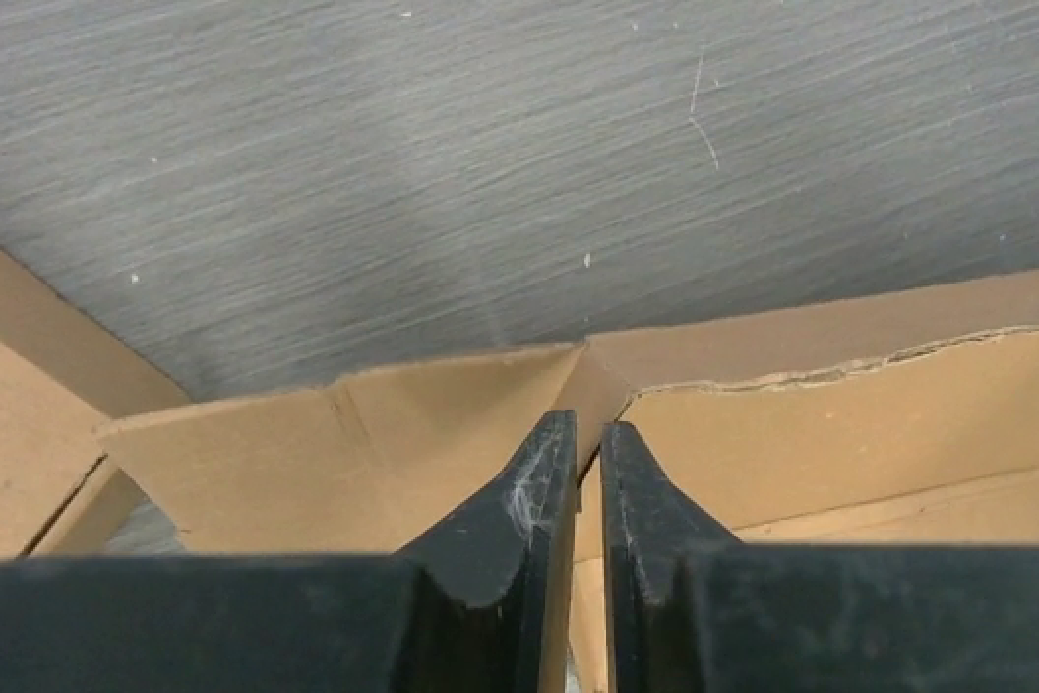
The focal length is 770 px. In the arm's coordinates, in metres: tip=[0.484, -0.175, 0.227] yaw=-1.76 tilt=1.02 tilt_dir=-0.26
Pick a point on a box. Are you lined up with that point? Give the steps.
Box: at (46, 375)
Going straight down, the gripper lands at: (525, 429)
Error right in the image ≈ -0.175 m
Error up in the image ≈ 0.015 m
Image right, in the arm's axes = (cos(yaw), sin(yaw)) = (cos(-1.76), sin(-1.76)) = (-0.188, -0.982)
Image up, in the arm's axes = (-sin(yaw), cos(yaw)) = (0.982, -0.188)
Move = error right * image right + error up * image up = -0.175 * (-0.188, -0.982) + 0.015 * (0.982, -0.188) = (0.048, 0.169) m
Goal = tip + move = (0.484, -0.175) + (0.048, 0.169) = (0.532, -0.006) m
Distance to move = sqrt(0.048^2 + 0.169^2) = 0.176 m
Lined up (within 0.02 m)? 0.176 >= 0.02, so no
